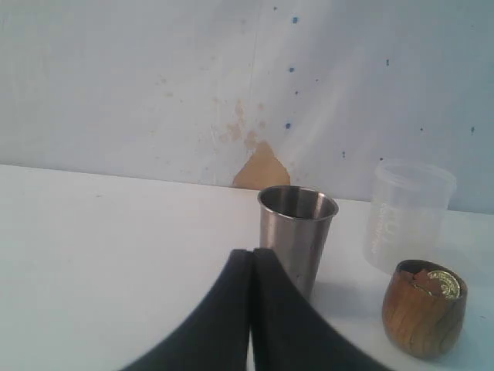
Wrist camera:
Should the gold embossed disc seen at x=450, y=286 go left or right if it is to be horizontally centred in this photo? left
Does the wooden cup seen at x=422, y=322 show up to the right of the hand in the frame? Yes.
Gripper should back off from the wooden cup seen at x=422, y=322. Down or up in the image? up
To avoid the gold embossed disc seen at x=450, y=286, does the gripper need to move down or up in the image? up
